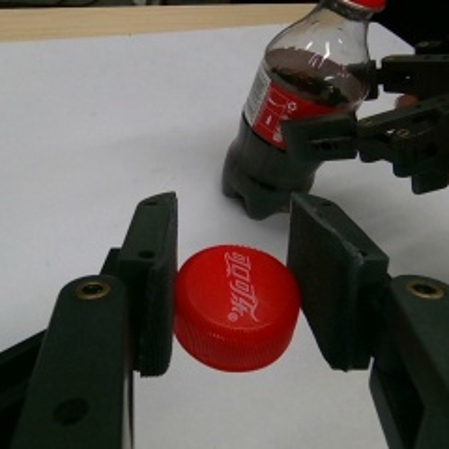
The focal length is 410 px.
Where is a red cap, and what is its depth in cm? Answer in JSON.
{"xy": [236, 292], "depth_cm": 9.4}
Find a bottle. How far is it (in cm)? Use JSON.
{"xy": [311, 83], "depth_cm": 20.9}
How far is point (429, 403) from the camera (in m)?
0.057
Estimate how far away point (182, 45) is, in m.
0.409
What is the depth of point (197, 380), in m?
0.206
